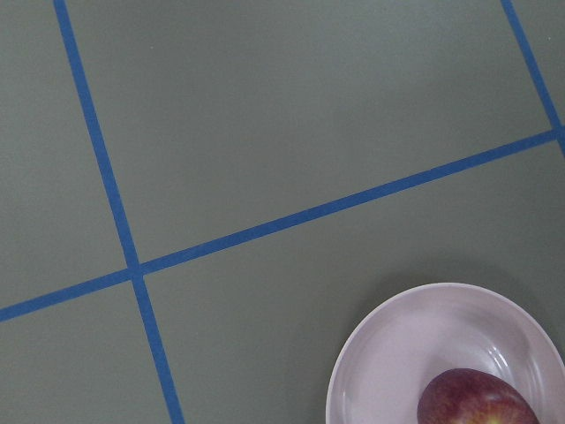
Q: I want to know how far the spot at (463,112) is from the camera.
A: About 376 mm
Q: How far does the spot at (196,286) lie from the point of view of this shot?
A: About 342 mm
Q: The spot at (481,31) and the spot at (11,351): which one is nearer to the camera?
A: The spot at (11,351)
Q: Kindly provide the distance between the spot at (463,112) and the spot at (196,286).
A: About 285 mm
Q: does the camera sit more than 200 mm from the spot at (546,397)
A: Yes
